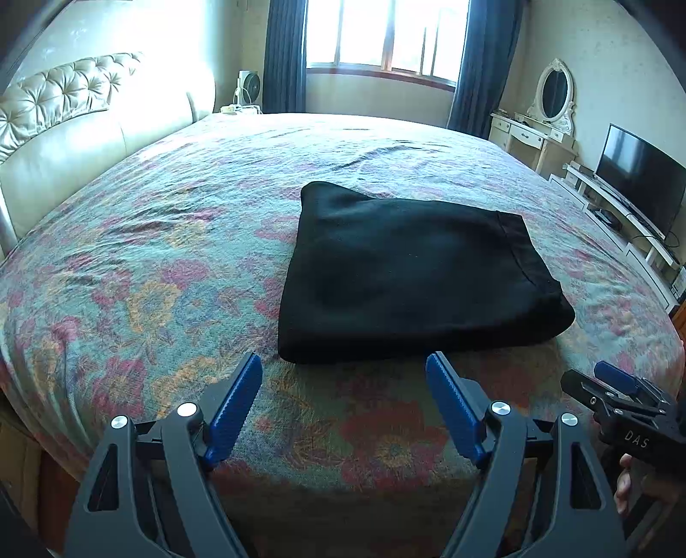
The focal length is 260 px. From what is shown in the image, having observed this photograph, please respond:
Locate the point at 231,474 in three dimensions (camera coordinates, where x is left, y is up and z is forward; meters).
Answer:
(0.076, -0.131, 0.136)

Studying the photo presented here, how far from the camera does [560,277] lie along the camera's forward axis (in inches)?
13.61

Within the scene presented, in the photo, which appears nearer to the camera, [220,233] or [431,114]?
[220,233]

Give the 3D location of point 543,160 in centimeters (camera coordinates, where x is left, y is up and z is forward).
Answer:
(-189.4, 117.8, 171.9)

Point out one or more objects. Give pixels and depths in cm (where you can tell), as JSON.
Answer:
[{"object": "padded cream headboard", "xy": [64, 125]}, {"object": "black pants", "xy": [411, 274], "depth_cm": 22.3}, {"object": "floral bedspread", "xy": [150, 266], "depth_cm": 28.0}, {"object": "white dressing table", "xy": [535, 128]}, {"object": "TV", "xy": [639, 176]}]

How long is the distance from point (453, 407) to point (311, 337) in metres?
0.114

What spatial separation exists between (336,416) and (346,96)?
11.727 feet

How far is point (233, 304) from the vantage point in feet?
0.815

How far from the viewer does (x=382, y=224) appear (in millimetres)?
271

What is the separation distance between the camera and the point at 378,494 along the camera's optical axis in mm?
136

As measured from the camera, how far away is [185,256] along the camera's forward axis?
302 millimetres

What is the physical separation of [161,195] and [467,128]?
3.554 m

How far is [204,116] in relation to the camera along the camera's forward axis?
129.7cm

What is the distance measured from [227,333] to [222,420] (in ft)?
0.532

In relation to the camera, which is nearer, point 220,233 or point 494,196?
point 220,233

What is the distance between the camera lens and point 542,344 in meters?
0.217

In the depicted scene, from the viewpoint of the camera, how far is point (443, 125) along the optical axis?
2.862 meters

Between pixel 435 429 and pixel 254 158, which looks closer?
pixel 435 429
